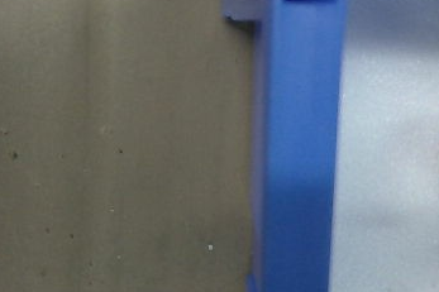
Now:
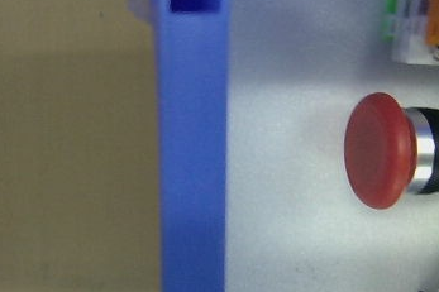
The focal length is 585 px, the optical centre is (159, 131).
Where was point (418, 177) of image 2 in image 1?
moved
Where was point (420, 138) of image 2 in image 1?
moved
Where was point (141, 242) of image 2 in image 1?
out of view
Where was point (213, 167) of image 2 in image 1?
moved
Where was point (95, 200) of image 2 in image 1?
out of view
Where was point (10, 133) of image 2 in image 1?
out of view
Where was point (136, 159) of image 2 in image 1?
out of view
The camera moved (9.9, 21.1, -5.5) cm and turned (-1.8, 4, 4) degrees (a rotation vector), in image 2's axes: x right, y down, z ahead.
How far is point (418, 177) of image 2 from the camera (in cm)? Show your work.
Match in image 1: it moved, so can't triangulate
Estimated depth ≈ 18.9 cm
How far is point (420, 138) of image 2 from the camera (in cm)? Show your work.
Match in image 1: it moved, so can't triangulate
Estimated depth ≈ 18.6 cm
